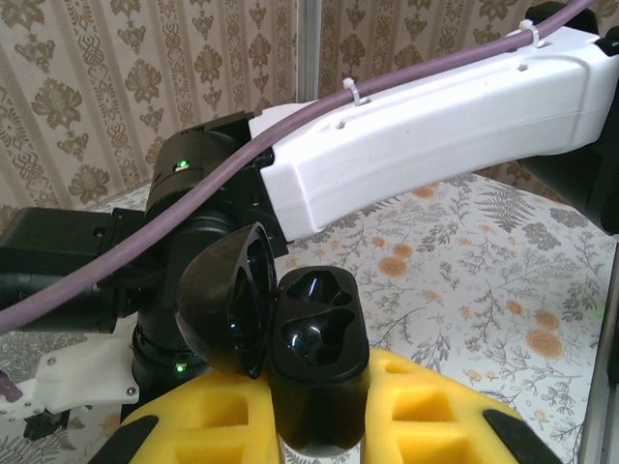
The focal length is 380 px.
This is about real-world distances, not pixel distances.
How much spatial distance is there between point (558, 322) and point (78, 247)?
0.52 m

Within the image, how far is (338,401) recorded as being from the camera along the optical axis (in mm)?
67

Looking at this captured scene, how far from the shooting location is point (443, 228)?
60.7 centimetres

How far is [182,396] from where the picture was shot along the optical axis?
0.222 ft

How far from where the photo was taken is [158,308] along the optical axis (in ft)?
0.72

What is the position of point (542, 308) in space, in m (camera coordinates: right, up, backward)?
(0.296, -0.098, -0.482)

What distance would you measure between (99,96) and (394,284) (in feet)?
1.76

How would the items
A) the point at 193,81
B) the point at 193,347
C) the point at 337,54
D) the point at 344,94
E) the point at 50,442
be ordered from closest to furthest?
the point at 193,347, the point at 344,94, the point at 50,442, the point at 193,81, the point at 337,54

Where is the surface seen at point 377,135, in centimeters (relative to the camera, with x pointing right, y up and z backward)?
(3.2, 4.7, -18.3)

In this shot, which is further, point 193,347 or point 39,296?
point 39,296

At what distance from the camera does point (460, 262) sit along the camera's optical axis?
54.6cm

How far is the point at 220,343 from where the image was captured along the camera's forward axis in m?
0.06

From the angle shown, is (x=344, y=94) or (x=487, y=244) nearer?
(x=344, y=94)

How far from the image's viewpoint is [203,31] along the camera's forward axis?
2.268ft

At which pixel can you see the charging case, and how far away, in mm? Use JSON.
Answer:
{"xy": [314, 338], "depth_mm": 81}

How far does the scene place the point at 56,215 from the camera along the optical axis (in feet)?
0.68

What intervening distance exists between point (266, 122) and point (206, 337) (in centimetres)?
15.4

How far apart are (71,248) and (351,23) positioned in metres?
0.82
